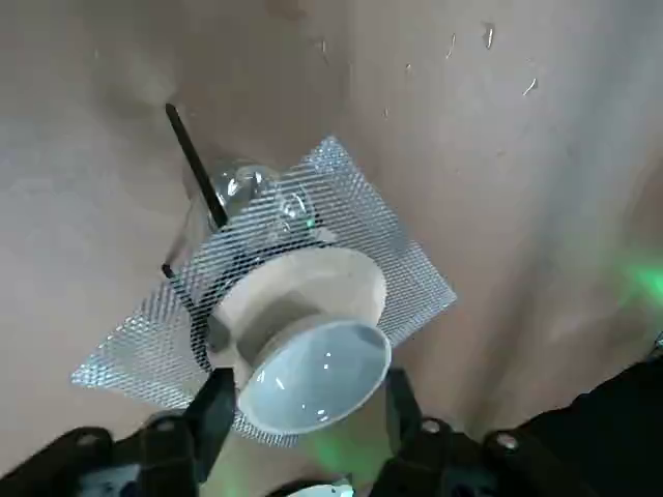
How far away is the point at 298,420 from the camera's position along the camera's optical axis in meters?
0.164

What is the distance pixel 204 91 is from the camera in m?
0.224

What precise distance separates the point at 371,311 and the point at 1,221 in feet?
0.678

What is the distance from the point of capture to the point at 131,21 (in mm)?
193

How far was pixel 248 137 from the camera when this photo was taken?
0.249m

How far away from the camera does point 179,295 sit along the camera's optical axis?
0.479 ft

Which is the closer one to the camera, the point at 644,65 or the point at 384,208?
the point at 384,208

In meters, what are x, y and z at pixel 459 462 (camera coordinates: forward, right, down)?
(0.095, 0.030, 0.050)

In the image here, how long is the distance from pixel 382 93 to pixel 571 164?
24.7 centimetres

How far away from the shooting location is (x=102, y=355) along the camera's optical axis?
14.1 cm

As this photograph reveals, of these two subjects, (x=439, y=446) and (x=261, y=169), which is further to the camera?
(x=261, y=169)

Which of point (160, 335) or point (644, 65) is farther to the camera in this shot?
point (644, 65)

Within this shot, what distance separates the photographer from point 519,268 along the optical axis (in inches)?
18.67

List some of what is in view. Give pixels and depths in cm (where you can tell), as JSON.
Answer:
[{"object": "crucible", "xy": [311, 357], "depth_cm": 14.9}, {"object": "wire-mesh stand", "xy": [383, 238]}]

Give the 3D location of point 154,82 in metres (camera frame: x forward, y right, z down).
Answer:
(0.212, -0.095, -0.091)

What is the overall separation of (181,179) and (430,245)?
232 millimetres

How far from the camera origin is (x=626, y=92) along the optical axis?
1.240 ft

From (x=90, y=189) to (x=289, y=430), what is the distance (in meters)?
0.174
